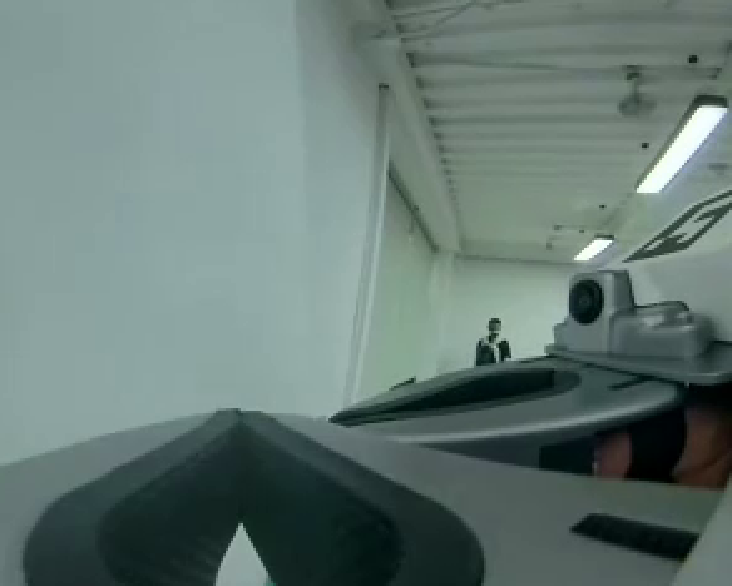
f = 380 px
The surface at [454, 344] and the surface at [362, 492] sit about 5.449 meters from each other.
Looking through the camera, the surface at [552, 46] is about 1.810 meters away.
Between the surface at [297, 76] and the surface at [256, 421], the distance is 1.218 meters.
The depth of the surface at [297, 76] is 1.070 meters.
From the viewpoint of this photo, the surface at [256, 421] is 0.101 meters away.
The distance between the lens and the surface at [424, 254] is 4.461 meters.
The depth of the surface at [379, 472] is 0.076 meters.
